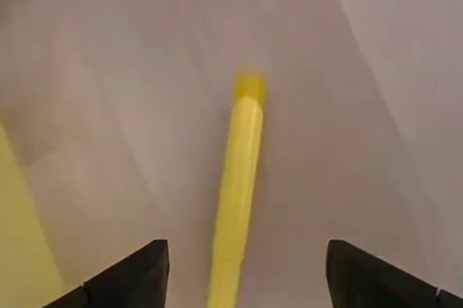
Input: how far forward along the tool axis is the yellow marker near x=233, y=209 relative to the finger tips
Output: About 2.7 cm
